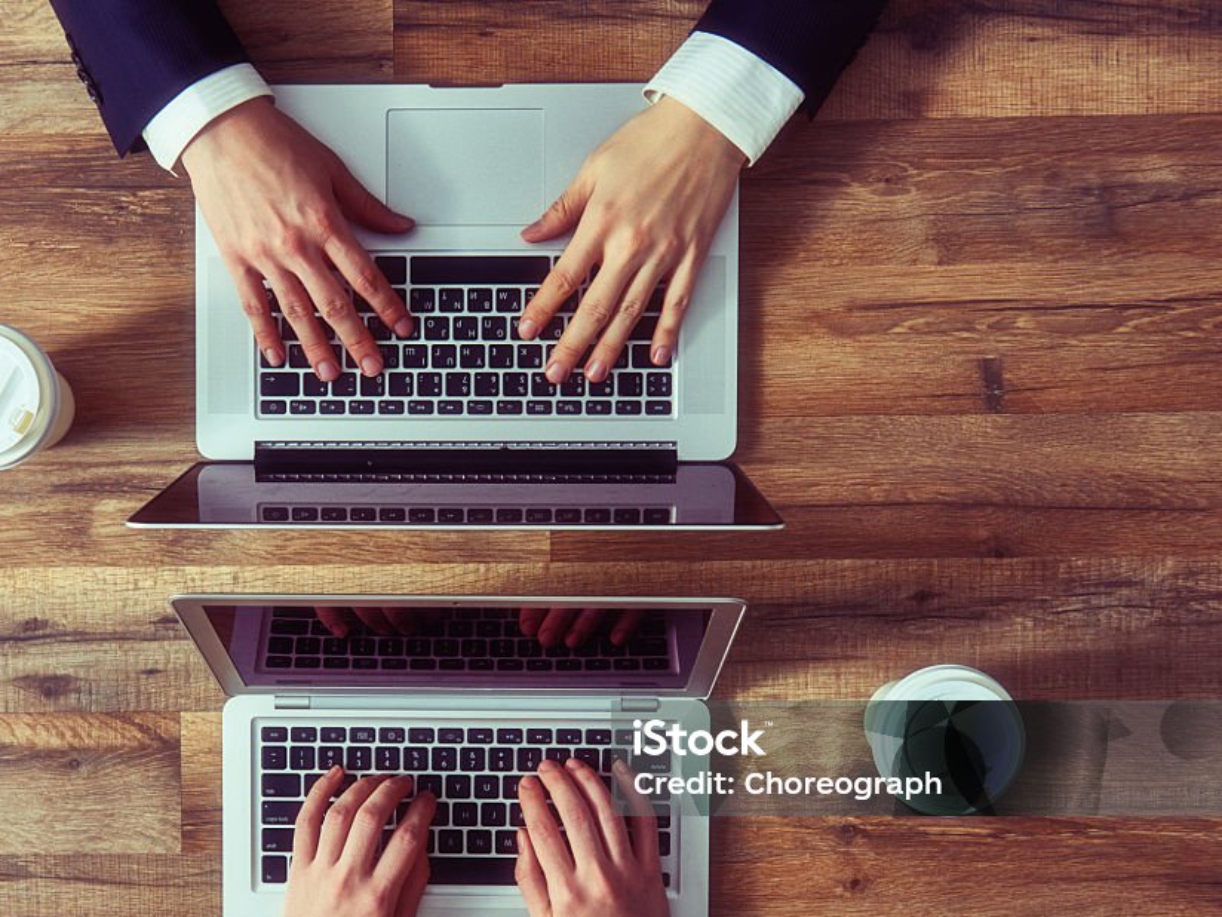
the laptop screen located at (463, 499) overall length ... 15.5 inches
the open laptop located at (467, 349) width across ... 13.6 inches
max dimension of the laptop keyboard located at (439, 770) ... 10.7 inches
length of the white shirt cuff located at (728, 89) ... 3.3 inches
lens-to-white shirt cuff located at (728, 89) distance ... 35.1 inches
